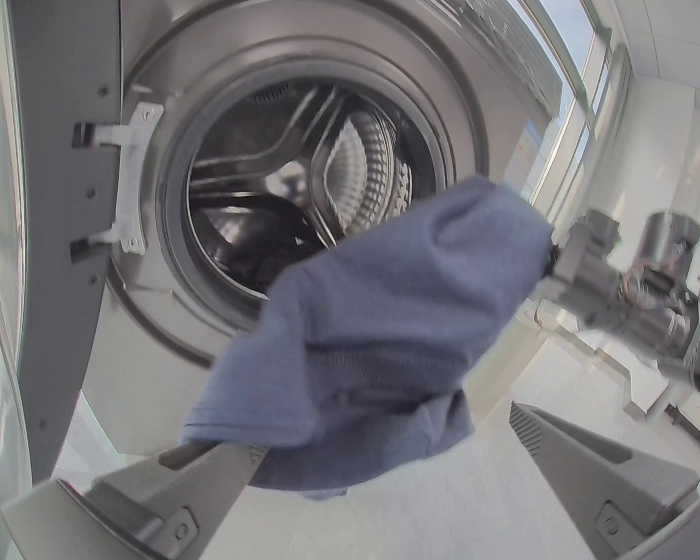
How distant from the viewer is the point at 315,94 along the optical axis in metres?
0.422

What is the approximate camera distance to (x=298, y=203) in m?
0.515

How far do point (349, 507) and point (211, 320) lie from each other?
417 mm

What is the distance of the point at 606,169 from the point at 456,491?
252.6cm

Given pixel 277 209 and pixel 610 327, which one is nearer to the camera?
pixel 610 327

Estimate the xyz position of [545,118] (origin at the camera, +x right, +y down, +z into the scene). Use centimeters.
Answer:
(30.2, -26.8, 27.2)

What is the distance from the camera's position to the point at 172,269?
21.8cm

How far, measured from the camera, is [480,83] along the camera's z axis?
219mm

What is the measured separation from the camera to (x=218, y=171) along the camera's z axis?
16.92 inches

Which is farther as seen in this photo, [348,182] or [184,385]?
[348,182]

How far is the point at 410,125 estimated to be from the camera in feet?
0.779

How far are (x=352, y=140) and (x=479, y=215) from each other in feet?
1.482

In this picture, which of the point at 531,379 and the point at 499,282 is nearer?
the point at 499,282

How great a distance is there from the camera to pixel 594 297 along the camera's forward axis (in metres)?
0.125

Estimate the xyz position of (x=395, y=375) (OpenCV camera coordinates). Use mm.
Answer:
(25, 54, 132)

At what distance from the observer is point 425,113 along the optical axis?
22.6 cm

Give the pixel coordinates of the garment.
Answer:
[381,320]
